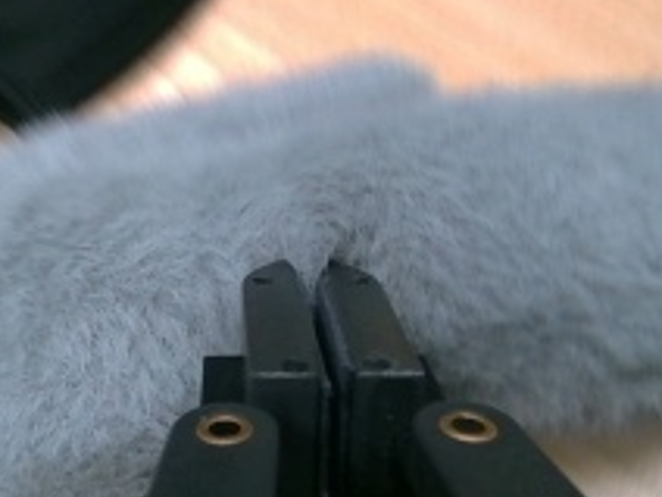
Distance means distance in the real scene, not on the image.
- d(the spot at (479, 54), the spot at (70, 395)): 141 millimetres
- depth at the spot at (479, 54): 196 millimetres
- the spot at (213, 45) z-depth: 192 millimetres
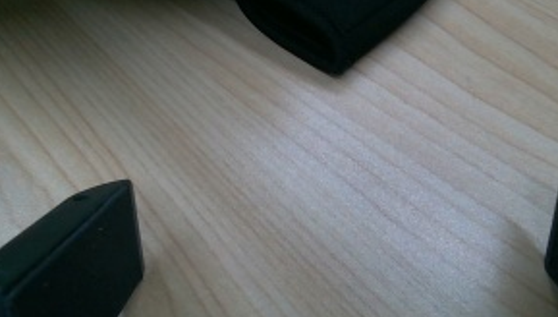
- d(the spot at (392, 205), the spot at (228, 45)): 68 millimetres
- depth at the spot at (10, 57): 130 millimetres
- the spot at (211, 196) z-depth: 106 millimetres
